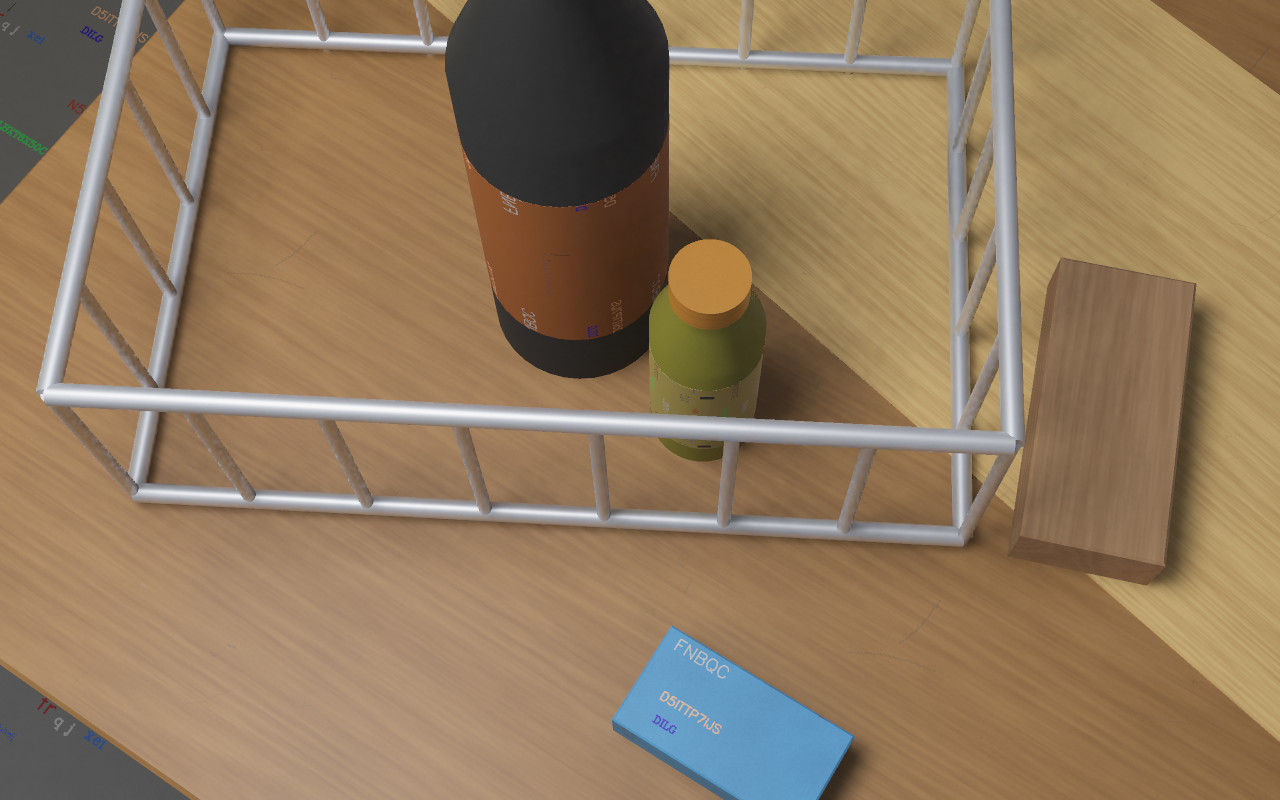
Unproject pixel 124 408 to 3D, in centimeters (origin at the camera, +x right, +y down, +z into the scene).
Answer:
(-18.5, 0.3, 58.7)

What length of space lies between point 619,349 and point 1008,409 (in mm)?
181

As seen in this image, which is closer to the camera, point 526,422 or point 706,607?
point 526,422

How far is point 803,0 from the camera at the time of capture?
78.5 centimetres

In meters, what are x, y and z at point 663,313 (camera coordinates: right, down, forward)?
(0.009, -0.032, 0.607)

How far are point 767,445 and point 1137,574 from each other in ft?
0.523

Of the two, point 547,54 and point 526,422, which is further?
point 526,422

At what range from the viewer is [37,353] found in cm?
71.9

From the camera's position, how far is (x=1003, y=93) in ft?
2.062

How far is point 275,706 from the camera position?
0.657 metres

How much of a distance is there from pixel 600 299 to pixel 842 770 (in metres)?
0.208

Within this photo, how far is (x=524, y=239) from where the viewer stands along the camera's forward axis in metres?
0.600

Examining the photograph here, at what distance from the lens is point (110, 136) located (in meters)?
0.628

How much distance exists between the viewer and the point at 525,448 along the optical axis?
2.293 ft

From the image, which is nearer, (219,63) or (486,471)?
(486,471)

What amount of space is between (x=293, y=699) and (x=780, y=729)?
196 mm

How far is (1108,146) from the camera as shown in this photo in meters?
0.752

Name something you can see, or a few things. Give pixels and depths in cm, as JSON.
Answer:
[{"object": "block", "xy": [1104, 422], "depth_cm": 66.8}, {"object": "box", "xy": [728, 726], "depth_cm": 63.0}]
